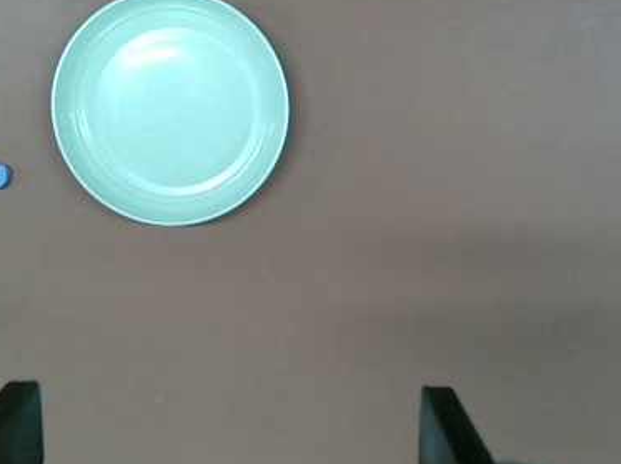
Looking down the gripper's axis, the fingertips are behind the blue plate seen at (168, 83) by 41 cm.
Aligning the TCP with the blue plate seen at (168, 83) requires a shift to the left.
